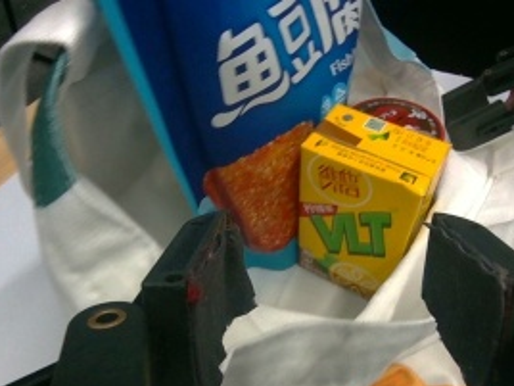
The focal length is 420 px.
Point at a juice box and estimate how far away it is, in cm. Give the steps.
Location: (371, 162)
Edge pixels: (299, 181), (418, 224)
Size in pixels = √((418 − 299)² + (224 − 181)²) = 127 px
Actual size ≈ 6.4 cm
Depth = focal length × actual size / size in pixels = 420 × 6.4 / 127 = 21.2 cm
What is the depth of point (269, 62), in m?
0.183
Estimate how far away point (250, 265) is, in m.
0.274
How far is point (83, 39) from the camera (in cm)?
13.0
